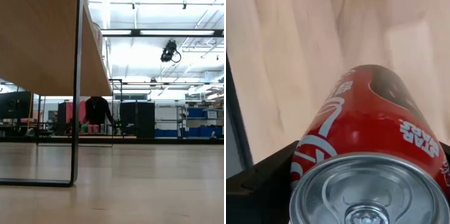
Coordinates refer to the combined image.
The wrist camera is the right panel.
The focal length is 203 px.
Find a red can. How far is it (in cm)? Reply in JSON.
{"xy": [370, 149], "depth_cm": 6.3}
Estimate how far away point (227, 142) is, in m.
1.239
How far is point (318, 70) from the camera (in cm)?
22.7
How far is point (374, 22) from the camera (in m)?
0.207
